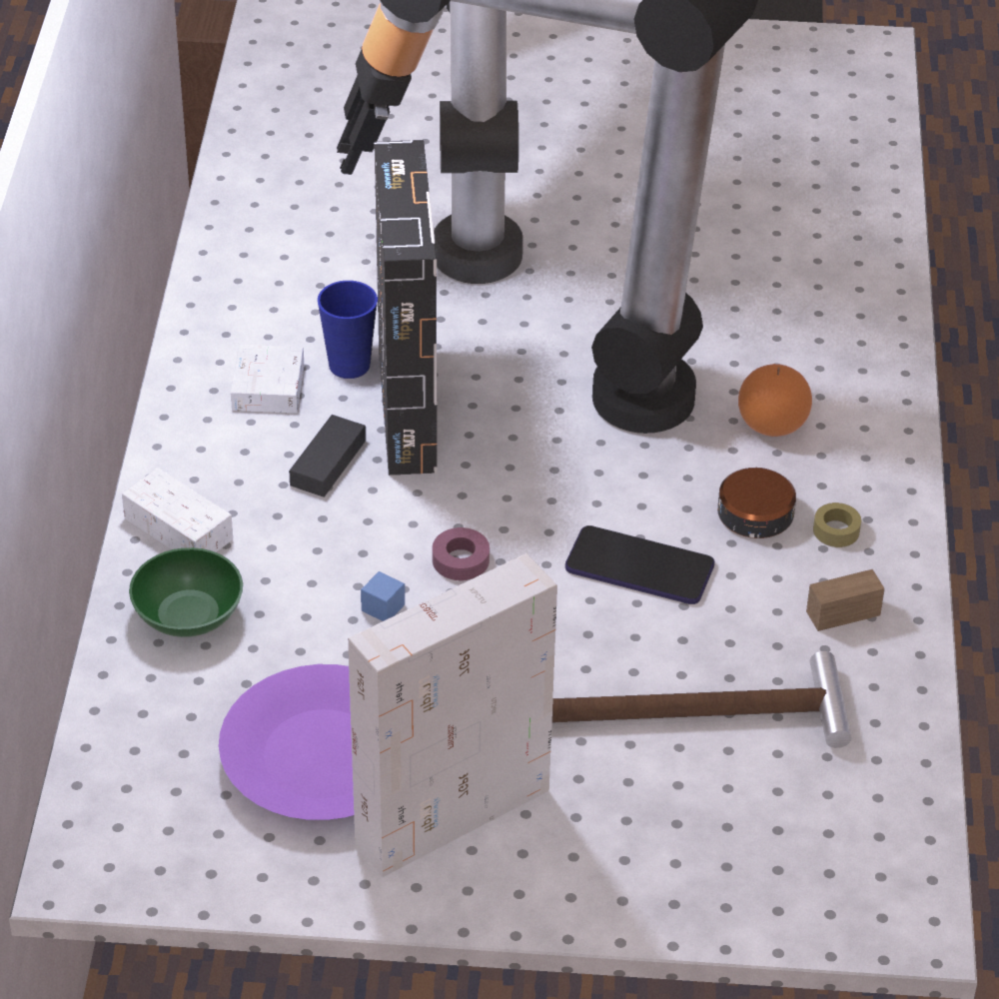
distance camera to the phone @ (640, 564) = 10 ft.
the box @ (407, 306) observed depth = 10 ft.
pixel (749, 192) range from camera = 11 ft.
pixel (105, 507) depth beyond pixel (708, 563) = 2 ft.
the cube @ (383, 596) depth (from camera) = 10 ft.
